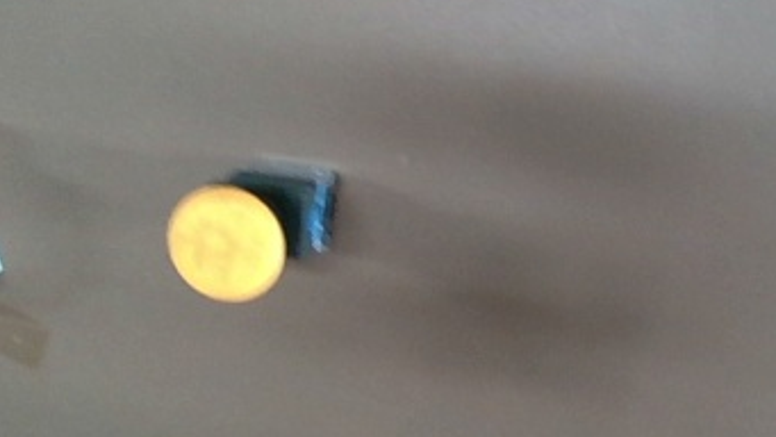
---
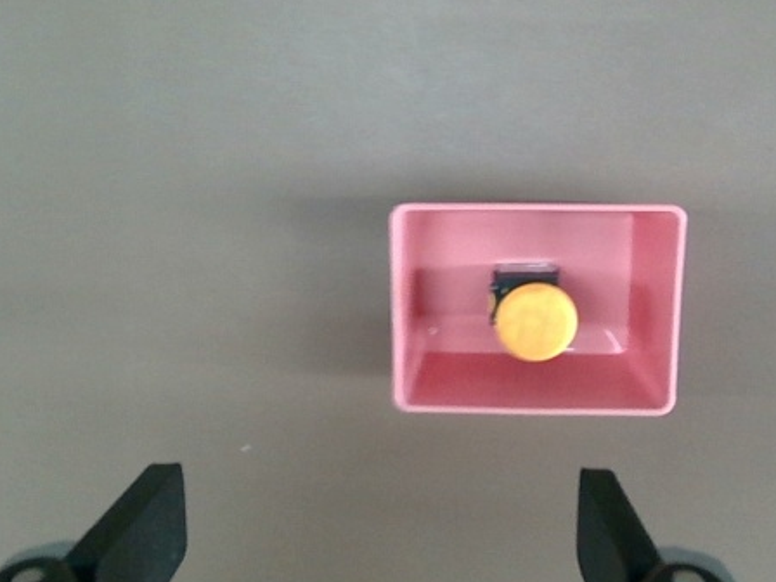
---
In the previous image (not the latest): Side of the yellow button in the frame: left.
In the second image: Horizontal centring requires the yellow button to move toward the left.
